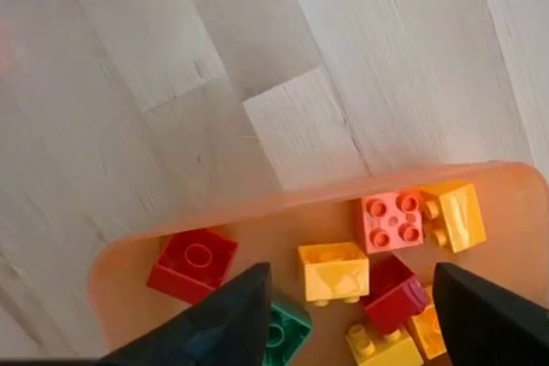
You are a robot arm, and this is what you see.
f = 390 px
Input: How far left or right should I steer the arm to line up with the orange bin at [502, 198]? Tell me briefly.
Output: 7.3 cm right, roughly.
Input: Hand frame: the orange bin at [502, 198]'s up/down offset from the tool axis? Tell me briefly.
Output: Go 0.1 cm up.
